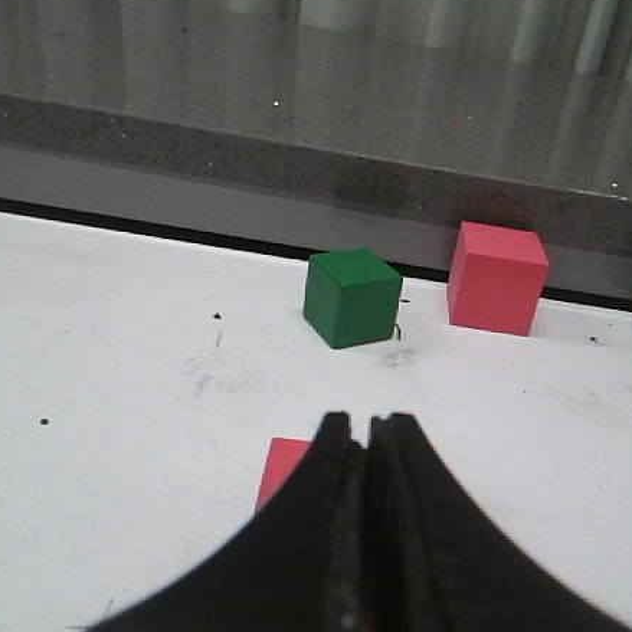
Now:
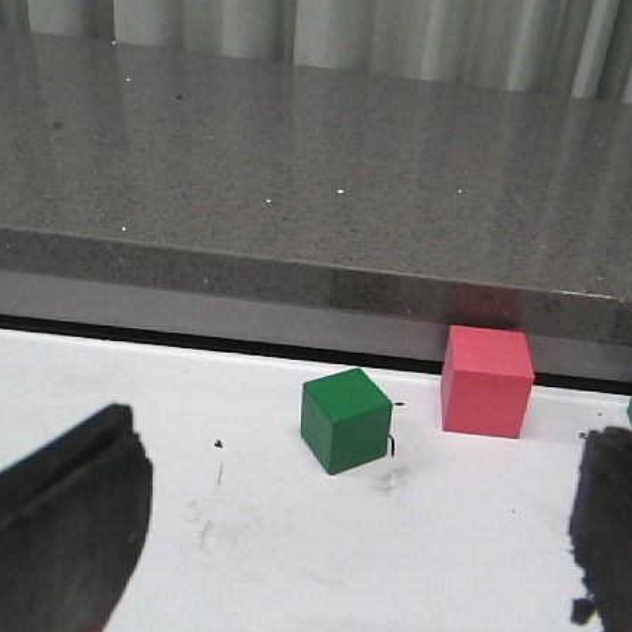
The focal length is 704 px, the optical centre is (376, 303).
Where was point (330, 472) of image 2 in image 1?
[334, 347]
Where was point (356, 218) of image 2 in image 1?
[366, 124]
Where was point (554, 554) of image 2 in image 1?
[565, 428]
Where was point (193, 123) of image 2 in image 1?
[199, 47]
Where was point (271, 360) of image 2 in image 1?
[272, 258]
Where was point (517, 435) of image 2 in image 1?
[527, 333]
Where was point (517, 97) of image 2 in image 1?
[521, 66]
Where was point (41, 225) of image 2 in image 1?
[41, 95]
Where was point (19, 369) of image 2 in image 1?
[7, 241]
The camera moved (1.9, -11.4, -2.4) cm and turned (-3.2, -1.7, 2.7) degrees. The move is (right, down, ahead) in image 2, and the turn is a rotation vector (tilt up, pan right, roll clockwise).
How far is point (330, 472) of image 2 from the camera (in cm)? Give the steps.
Same point in image 1: (334, 347)
Lens distortion: small
Without the rotation = (334, 347) rotated by (3.2, 1.7, -2.7) degrees = (356, 309)
Shift in y = 309 - 472 = -163 px
Pixels from centre = 309 - 303 = 6 px
Depth = (focal length · move down - pixels from centre · move ahead) / shift = (704 · (-11.4) - 6 · (-2.4)) / (-163) = (-8025.6 - (-14.4)) / (-163) = -8011.2 / (-163) = 49.1 cm
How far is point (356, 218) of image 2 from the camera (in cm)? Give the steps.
Same point in image 1: (366, 124)
Lens distortion: small
Without the rotation = (366, 124) rotated by (3.2, 1.7, -2.7) degrees = (377, 82)
Shift in y = 82 - 218 = -136 px
Pixels from centre = 82 - 303 = -221 px
Depth = (focal length · move down - pixels from centre · move ahead) / shift = (704 · (-11.4) - (-221) · (-2.4)) / (-136) = (-8025.6 - 530.4) / (-136) = -8556 / (-136) = 62.9 cm
